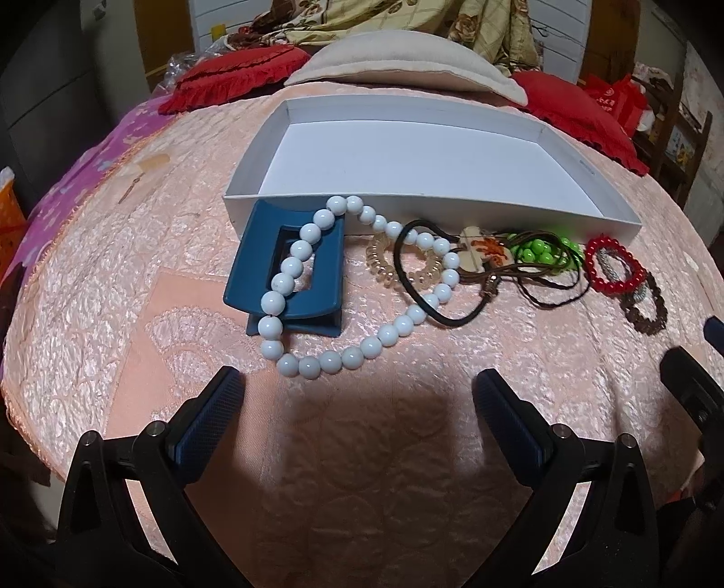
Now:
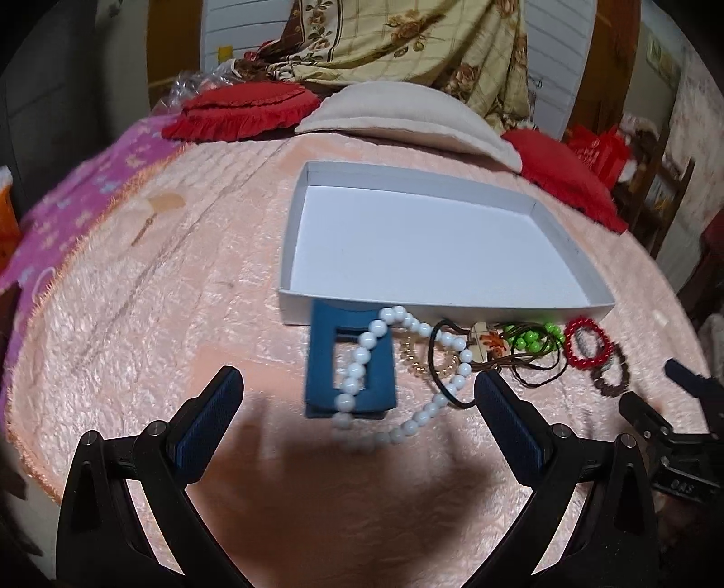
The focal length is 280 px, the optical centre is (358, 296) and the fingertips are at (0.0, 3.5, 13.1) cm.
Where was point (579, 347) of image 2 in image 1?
[604, 270]
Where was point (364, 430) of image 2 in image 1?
[310, 350]
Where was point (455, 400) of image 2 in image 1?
[437, 314]
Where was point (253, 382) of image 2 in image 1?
[199, 300]
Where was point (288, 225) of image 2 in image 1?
[253, 147]
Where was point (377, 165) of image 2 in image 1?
[360, 95]
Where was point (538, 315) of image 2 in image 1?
[547, 222]
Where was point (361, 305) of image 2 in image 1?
[312, 201]
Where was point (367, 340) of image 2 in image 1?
[308, 232]
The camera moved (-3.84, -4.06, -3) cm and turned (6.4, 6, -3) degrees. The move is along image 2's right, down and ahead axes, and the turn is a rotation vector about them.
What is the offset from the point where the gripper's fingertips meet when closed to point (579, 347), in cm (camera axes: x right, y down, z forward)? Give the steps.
Match in image 1: (604, 270)
Lens distortion: too large to triangulate
Estimated depth ≈ 20.3 cm
Right of the camera ≈ 21.4 cm
Down from the camera ≈ 4.9 cm
From the fingertips = (right, down, depth) - fingertips = (21.4, 4.9, 20.3) - (0.0, 3.5, 13.1) = (21.4, 1.4, 7.2) cm
Between the fingers? no
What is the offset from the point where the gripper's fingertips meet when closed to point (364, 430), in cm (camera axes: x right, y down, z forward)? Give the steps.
Match in image 1: (310, 350)
Lens distortion: small
Without the rotation = (310, 350) rotated by (-6.4, -6, 3) degrees = (274, 382)
Parallax in x = 274 - 364 = -90 px
Pixels from centre = 274 - 358 = -84 px
Depth = (focal length · move right - pixels from centre · move ahead) / parallax = (280 · (-3.84) - (-84) · (-3)) / (-90) = (-1075.2 - 252) / (-90) = -1327.2 / (-90) = 14.7 cm
Right of the camera ≈ 0.4 cm
Down from the camera ≈ 7.6 cm
From the fingertips = (right, down, depth) - fingertips = (0.4, 7.6, 14.7) - (0.0, 3.5, 13.1) = (0.4, 4.1, 1.6) cm
Between the fingers? no
